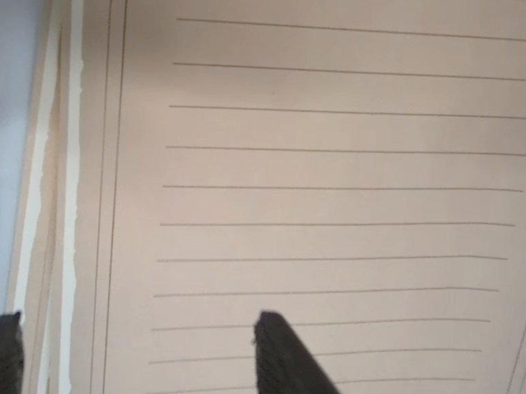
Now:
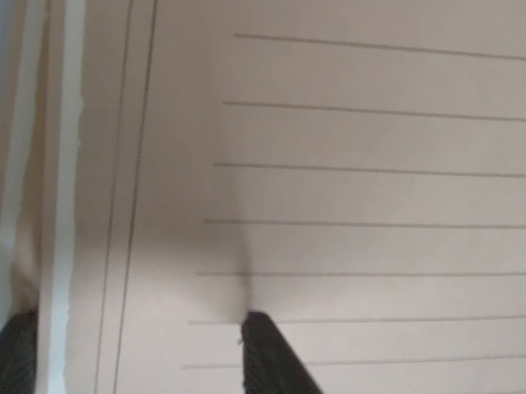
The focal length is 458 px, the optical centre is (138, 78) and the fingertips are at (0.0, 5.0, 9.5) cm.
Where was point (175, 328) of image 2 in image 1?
[150, 228]
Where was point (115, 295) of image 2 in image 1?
[108, 198]
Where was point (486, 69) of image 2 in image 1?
[346, 39]
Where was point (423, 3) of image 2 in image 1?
out of view
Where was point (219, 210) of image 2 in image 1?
[176, 138]
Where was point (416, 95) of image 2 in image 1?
[300, 57]
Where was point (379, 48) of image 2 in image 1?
[272, 26]
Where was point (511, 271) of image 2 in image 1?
[390, 187]
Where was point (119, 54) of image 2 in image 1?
[103, 29]
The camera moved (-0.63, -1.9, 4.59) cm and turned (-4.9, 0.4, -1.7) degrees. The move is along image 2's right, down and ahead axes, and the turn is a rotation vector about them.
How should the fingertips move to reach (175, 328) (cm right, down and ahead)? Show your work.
In image 1: (150, 228)
Lens distortion: small
With the camera's turn undone = (150, 228) rotated by (4.9, -0.4, 1.7) degrees = (143, 186)
Parallax in y = 186 - 328 = -142 px
Pixels from centre = 186 - 78 = 108 px
Depth = (focal length · move down - pixels from centre · move ahead) / parallax = (458 · (-1.9) - 108 · 4.59) / (-142) = (-870.2 - 495.72) / (-142) = -1365.92 / (-142) = 9.6 cm
Right of the camera ≈ 0.8 cm
Down from the camera ≈ 5.0 cm
Offset = (right, down, depth) - fingertips = (0.8, 5.0, 9.6) - (0.0, 5.0, 9.5) = (0.8, 0.0, 0.1) cm
If I closed now, would that point be between the fingertips? yes
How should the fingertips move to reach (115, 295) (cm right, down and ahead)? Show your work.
In image 1: (108, 198)
Lens distortion: small
With the camera's turn undone = (108, 198) rotated by (4.9, -0.4, 1.7) degrees = (102, 156)
Parallax in y = 156 - 295 = -139 px
Pixels from centre = 156 - 78 = 78 px
Depth = (focal length · move down - pixels from centre · move ahead) / parallax = (458 · (-1.9) - 78 · 4.59) / (-139) = (-870.2 - 358.02) / (-139) = -1228.22 / (-139) = 8.8 cm
Right of the camera ≈ -0.5 cm
Down from the camera ≈ 3.9 cm
Offset = (right, down, depth) - fingertips = (-0.5, 3.9, 8.8) - (0.0, 5.0, 9.5) = (-0.5, -1.1, -0.7) cm
If I closed now, would that point be between the fingertips? maybe
